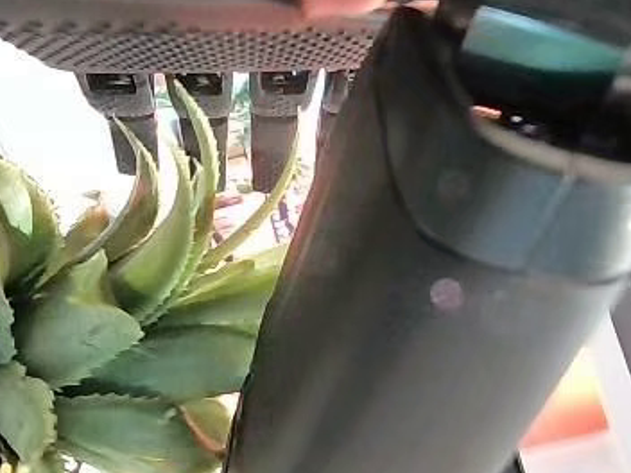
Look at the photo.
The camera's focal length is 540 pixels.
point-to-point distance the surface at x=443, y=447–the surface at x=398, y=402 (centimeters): 1.0
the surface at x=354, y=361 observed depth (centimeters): 6.5
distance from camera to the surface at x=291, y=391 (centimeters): 7.4
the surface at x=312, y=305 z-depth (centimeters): 6.7
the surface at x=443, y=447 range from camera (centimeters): 7.1
